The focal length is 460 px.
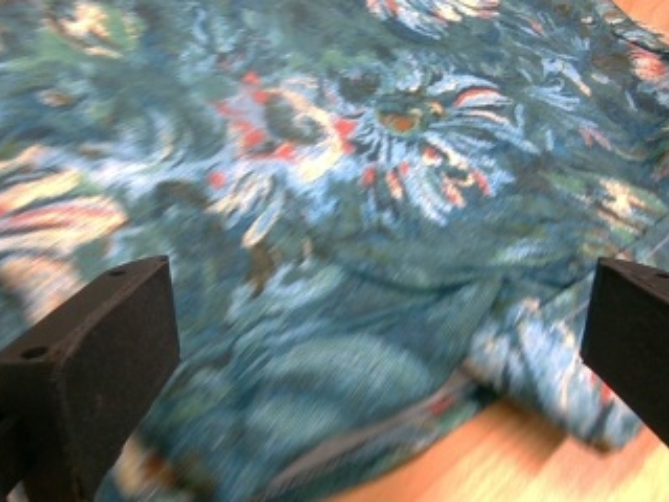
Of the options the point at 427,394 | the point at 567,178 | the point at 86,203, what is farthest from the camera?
the point at 567,178

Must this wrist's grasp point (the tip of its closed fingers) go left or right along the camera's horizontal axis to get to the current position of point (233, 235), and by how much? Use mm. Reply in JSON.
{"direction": "left", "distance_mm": 41}

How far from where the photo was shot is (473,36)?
0.257m

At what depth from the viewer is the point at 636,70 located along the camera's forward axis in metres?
0.263

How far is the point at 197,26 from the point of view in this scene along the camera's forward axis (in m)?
0.198

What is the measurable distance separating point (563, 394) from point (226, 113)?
0.149 metres

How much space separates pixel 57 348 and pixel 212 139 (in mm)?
121

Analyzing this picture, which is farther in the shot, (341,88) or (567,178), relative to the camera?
(341,88)

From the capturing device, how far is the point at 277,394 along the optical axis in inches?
4.04

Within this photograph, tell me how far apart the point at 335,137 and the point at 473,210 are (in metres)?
0.062

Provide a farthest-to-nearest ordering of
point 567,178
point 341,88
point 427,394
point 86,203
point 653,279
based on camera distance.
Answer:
point 341,88 > point 567,178 > point 86,203 > point 427,394 > point 653,279

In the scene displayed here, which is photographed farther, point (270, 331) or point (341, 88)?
point (341, 88)

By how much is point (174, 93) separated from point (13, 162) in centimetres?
6.6

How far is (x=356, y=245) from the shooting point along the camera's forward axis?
0.151 m

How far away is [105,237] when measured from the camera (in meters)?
0.126

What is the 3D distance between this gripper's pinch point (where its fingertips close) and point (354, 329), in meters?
0.024

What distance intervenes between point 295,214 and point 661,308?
106 millimetres

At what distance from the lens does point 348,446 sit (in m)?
0.114

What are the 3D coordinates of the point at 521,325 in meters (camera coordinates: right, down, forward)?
(0.050, 0.020, 0.122)

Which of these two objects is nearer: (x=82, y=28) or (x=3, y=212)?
(x=3, y=212)

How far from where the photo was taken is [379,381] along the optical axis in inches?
4.13

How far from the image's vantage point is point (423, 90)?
8.21 inches

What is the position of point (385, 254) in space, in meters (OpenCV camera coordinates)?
(0.017, 0.001, 0.151)

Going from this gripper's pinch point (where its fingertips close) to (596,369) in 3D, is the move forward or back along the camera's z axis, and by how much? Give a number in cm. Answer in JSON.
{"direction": "back", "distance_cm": 2.4}

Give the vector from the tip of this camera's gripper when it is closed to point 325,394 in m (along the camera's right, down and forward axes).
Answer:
(-0.011, 0.025, -0.011)

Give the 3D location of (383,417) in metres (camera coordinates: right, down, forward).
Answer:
(0.011, 0.039, 0.105)

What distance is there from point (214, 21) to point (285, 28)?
0.033m
